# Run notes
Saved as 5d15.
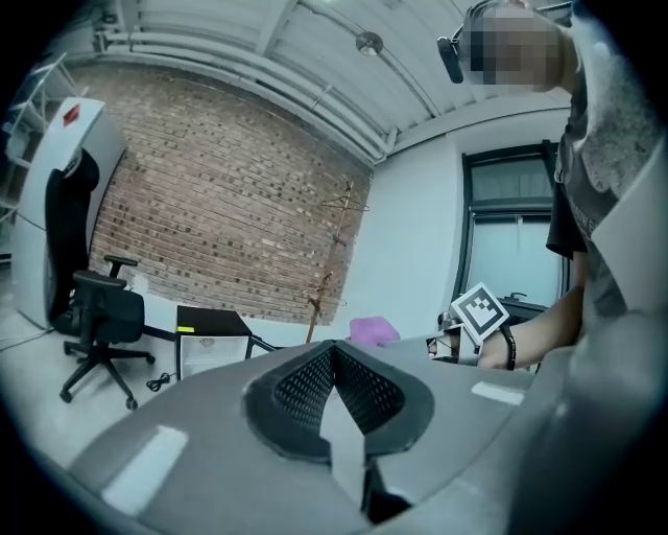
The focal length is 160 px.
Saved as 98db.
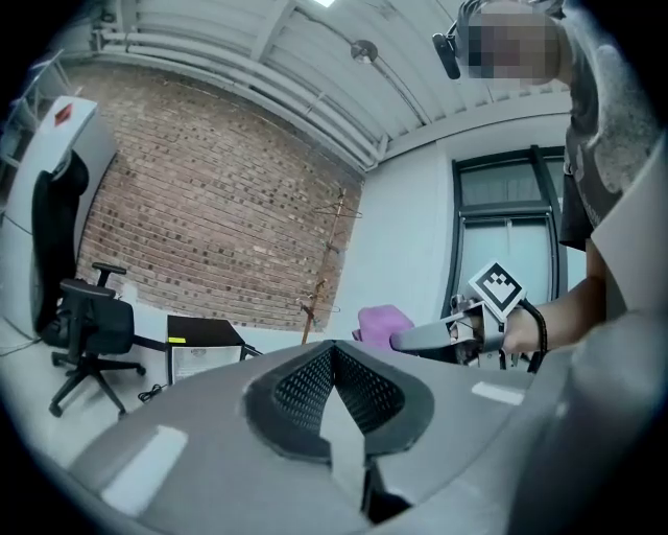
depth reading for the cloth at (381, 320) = 0.22 meters
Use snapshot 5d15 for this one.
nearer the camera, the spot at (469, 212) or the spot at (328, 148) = the spot at (469, 212)
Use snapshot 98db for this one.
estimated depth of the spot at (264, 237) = 1.36 meters
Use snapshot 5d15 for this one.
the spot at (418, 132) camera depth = 1.34 meters
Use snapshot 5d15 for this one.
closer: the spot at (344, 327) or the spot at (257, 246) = the spot at (257, 246)
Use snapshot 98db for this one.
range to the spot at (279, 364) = 0.07 meters
